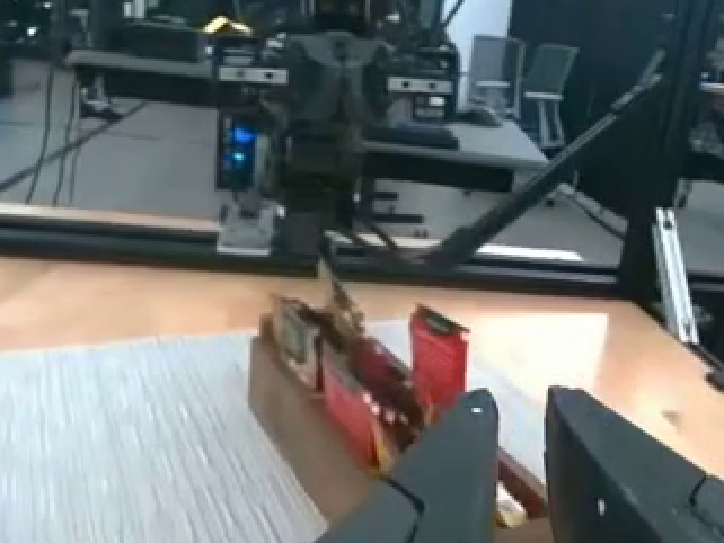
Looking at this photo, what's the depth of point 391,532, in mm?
Estimated at 64 mm.
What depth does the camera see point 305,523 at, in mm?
It's about 380 mm away.
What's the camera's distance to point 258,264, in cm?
Its depth is about 73.0 cm.
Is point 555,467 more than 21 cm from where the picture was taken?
No
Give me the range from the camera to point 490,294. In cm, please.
The depth is 73.6 cm.
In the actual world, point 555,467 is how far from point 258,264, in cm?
Approximately 64.9 cm.
